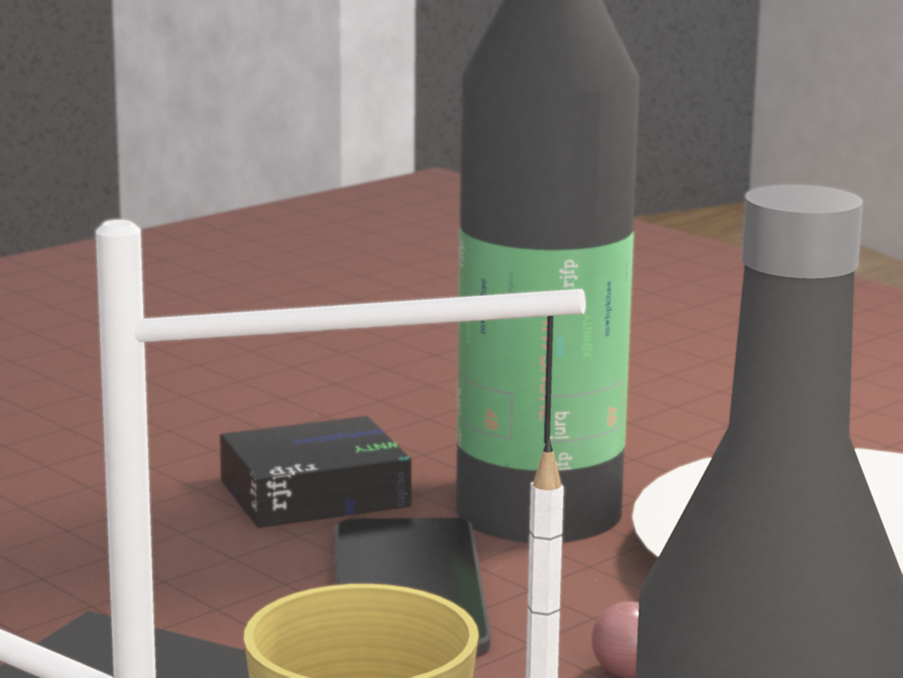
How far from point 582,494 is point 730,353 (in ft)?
1.08

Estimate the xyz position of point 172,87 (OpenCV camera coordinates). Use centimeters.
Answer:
(-30.5, -27.5, 233.7)

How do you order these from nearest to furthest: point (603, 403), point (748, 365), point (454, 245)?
point (748, 365), point (603, 403), point (454, 245)

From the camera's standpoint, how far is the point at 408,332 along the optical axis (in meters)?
1.42

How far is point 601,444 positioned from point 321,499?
149 millimetres

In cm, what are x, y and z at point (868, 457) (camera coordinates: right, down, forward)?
(22.5, 6.4, 115.3)

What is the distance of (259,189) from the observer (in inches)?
89.02

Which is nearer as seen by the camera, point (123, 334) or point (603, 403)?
point (123, 334)

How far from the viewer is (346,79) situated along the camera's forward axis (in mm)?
2132

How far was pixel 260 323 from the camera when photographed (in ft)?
1.80

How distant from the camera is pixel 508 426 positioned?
107.4 cm

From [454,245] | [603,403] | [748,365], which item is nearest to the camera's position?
[748,365]

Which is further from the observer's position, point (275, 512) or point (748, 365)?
point (275, 512)

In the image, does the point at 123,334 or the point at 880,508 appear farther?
the point at 880,508

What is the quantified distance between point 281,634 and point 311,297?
0.75 m

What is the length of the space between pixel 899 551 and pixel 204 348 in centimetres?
50.3

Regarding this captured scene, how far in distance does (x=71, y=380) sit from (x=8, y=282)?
0.22 meters

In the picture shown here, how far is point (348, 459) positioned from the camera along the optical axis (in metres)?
1.12

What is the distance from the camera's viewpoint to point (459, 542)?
3.507ft

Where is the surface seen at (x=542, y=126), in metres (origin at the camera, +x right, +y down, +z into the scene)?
(0.043, -0.102, 1.023)

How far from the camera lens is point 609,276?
1058 millimetres

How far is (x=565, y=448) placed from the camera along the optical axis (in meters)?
1.07

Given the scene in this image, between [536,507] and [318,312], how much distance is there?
0.07 m
